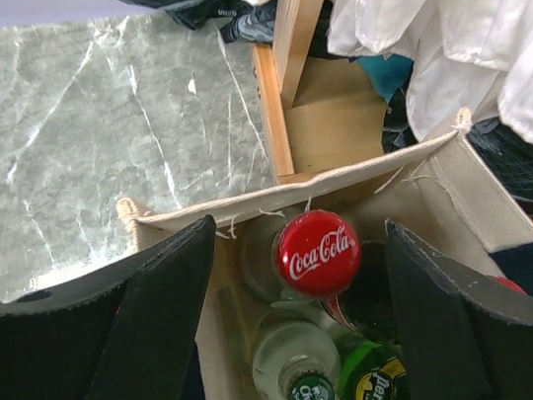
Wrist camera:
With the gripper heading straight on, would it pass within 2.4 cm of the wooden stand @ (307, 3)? yes
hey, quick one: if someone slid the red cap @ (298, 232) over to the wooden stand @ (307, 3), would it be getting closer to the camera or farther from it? farther
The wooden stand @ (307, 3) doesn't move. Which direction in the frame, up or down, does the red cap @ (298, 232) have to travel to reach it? up
